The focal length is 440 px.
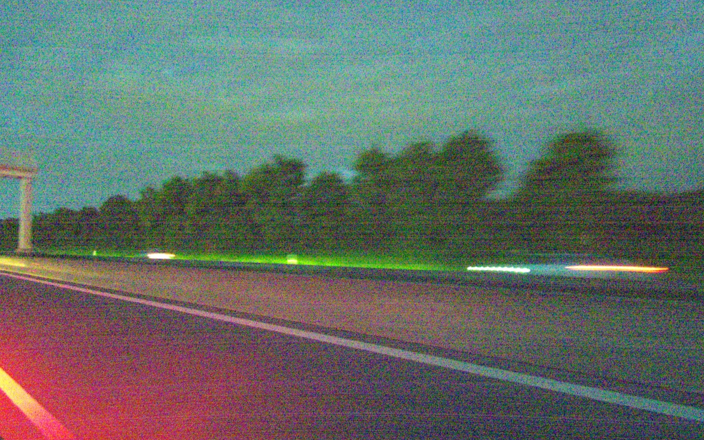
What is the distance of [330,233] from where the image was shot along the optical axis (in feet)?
135

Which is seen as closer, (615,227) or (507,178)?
(615,227)

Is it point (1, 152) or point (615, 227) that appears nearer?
point (615, 227)

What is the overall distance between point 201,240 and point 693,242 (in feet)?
166

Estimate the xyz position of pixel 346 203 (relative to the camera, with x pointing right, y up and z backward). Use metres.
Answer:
(-0.54, 1.52, -41.79)

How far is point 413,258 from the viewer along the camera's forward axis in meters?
33.7

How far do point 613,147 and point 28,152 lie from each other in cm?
3745

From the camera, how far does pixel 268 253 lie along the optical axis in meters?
47.1

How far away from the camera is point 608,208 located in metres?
25.8

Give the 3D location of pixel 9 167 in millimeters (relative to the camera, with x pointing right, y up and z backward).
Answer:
(-22224, 3292, -28589)

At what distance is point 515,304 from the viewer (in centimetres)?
522

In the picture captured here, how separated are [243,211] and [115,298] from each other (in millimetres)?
41015

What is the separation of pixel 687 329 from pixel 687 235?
2569cm

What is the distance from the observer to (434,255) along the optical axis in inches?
1294

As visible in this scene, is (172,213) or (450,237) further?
(172,213)

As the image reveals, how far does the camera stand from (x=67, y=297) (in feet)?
38.7

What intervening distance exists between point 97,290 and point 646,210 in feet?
89.1

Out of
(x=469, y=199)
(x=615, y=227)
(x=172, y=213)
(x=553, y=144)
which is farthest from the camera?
(x=172, y=213)

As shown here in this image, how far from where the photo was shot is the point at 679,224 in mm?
23831

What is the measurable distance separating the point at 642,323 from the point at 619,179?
81.8 feet

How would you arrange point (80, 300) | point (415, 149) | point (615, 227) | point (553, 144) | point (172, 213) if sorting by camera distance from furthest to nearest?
point (172, 213) > point (415, 149) > point (553, 144) > point (615, 227) > point (80, 300)

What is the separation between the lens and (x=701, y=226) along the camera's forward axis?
2296 cm

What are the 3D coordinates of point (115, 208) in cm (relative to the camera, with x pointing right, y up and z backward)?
(-4025, 187, -7486)
